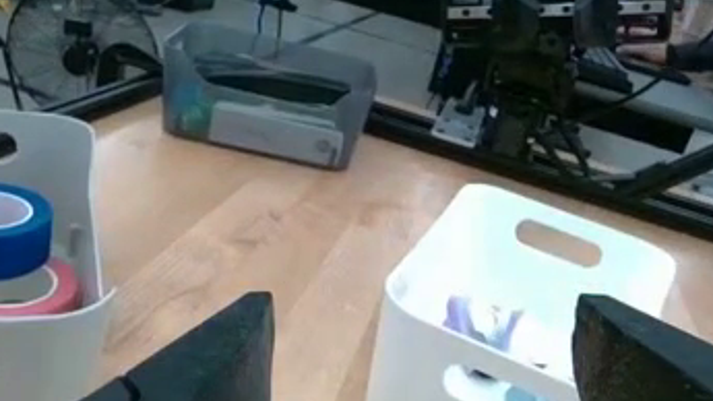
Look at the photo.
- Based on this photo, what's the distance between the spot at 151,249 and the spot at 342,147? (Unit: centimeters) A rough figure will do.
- 23 centimeters
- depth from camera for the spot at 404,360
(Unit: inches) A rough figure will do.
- 12 inches
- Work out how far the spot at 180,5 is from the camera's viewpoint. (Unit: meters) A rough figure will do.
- 4.73 meters
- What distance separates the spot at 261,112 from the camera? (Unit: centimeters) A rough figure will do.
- 60 centimeters
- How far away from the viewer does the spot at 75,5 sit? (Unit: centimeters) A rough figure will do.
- 261 centimeters
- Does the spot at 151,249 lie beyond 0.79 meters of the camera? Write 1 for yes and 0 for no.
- 0
